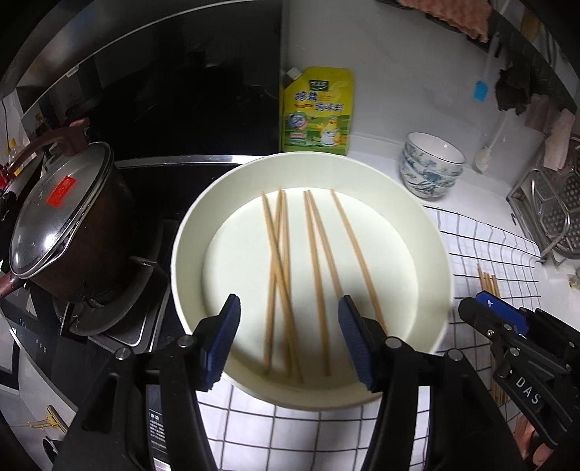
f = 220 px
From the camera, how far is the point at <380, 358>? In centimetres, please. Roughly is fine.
7 cm
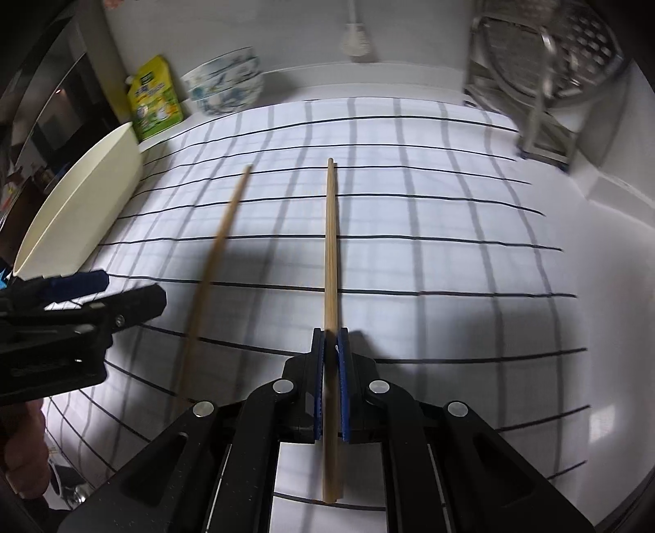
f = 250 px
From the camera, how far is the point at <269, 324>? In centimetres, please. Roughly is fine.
14 cm
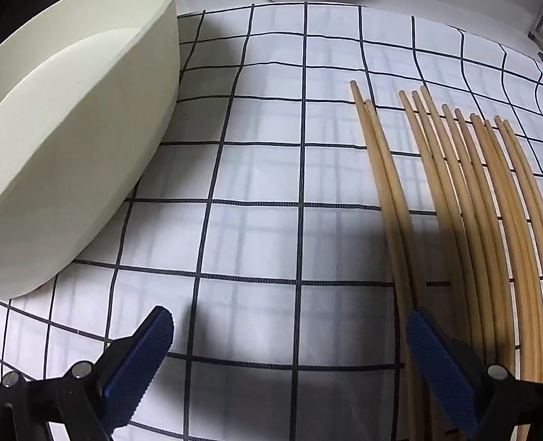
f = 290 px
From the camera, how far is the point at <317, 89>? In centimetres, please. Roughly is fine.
18 cm
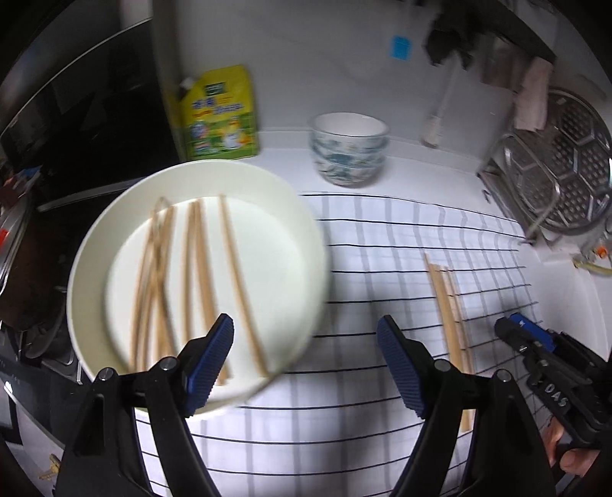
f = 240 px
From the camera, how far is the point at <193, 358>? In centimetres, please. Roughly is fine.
8 cm
